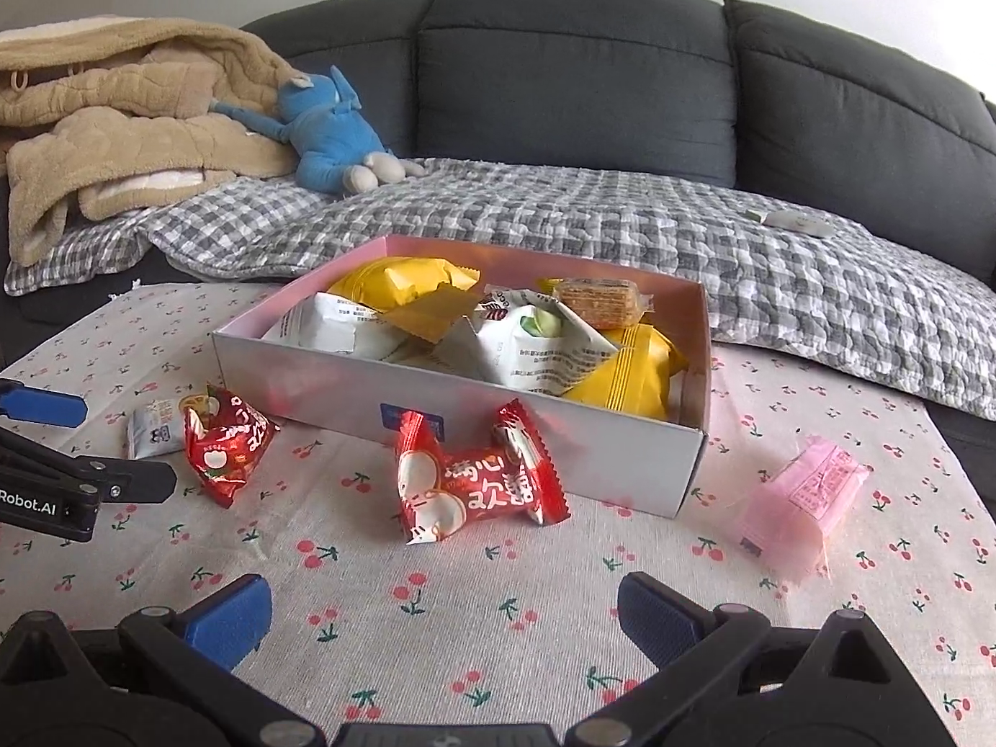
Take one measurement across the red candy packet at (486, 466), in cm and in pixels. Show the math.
Actual span ≈ 5.9 cm
Opposite edges: (398, 480), (549, 457)
Apparent span = √((549 - 398)² + (480 - 457)²) = 153 px
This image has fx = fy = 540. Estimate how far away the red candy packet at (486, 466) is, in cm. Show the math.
Distance from the camera = focal length · actual span / apparent span = 540 · 5.9 / 153 = 20.8 cm
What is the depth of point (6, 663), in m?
0.058
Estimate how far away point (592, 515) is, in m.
0.215
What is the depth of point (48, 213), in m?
0.563
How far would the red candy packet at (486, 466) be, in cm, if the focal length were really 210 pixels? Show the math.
Distance from the camera = focal length · actual span / apparent span = 210 · 5.9 / 153 = 8.1 cm
